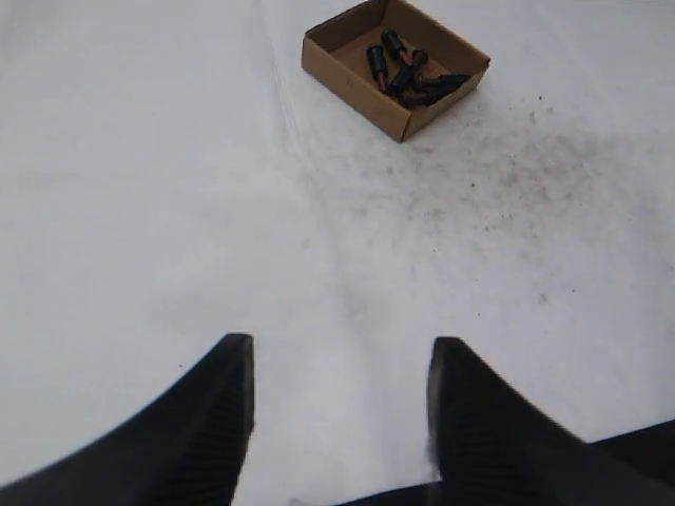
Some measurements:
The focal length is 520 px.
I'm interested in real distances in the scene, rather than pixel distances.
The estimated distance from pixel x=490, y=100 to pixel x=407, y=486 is 42.6 cm.
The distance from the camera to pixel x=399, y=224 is 47.3 cm.
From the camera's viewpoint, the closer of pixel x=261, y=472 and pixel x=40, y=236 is pixel x=261, y=472.
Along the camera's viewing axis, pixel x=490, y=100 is 60.0 cm out.
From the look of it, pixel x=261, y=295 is 40.6 cm from the camera.
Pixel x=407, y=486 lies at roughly 34.7 cm from the camera.
